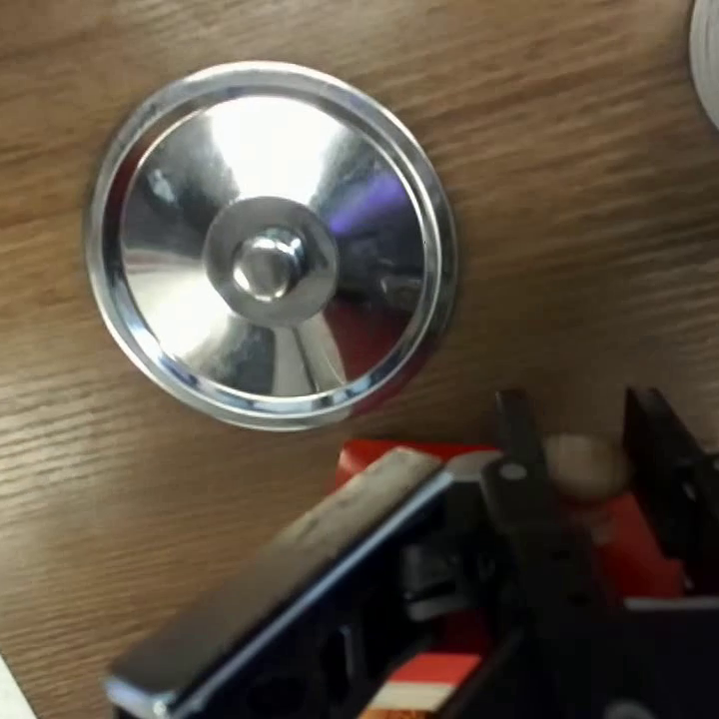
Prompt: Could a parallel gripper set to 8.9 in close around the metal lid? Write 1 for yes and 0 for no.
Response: 1

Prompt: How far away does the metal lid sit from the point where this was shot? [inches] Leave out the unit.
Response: 7.9

